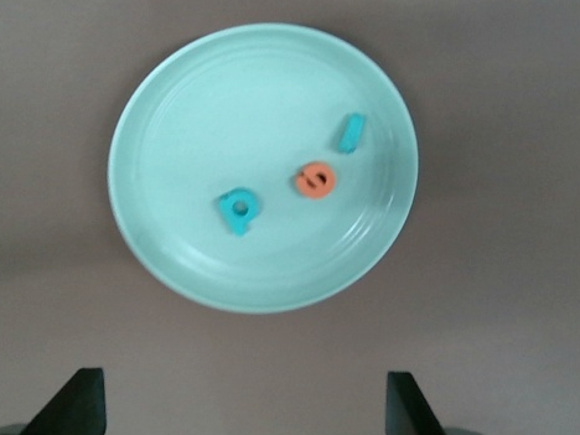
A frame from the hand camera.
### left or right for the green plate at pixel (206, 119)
left

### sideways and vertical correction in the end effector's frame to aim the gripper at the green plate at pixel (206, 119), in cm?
left: 3.6; up: 9.9

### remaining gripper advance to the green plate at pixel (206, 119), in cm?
15.6

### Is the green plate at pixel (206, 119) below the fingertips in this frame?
no

